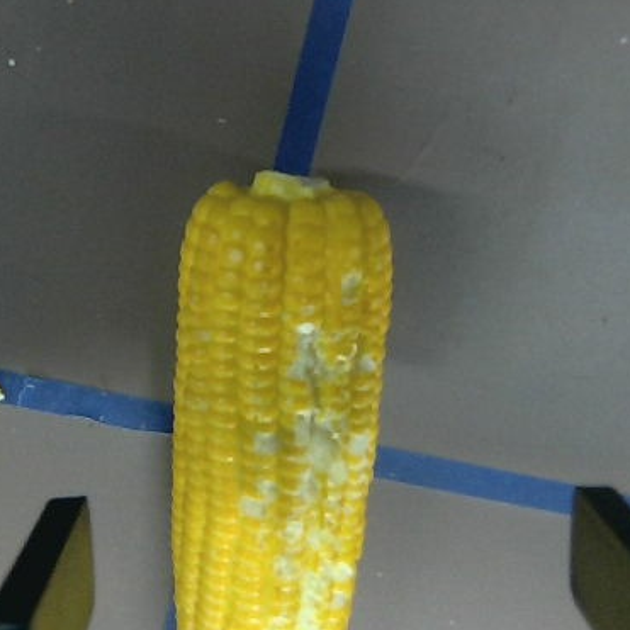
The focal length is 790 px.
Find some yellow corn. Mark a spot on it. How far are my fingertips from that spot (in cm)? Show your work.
Where the fingertips would meet: pixel (325, 509), depth ≈ 16.0 cm
Yellow corn: pixel (287, 394), depth ≈ 17.6 cm
Ahead = object depth − fingertip depth = 17.6 − 16.0 = 1.6 cm
Right of the fingertips ≈ -0.7 cm
Down from the fingertips ≈ -2.0 cm
Total distance = √(ahead² + right² + down²) = √(1.6² + (-0.7)² + (-2.0)²) = 2.7 cm
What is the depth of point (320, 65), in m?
0.21
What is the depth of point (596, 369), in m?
0.23
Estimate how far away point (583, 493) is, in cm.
14.1
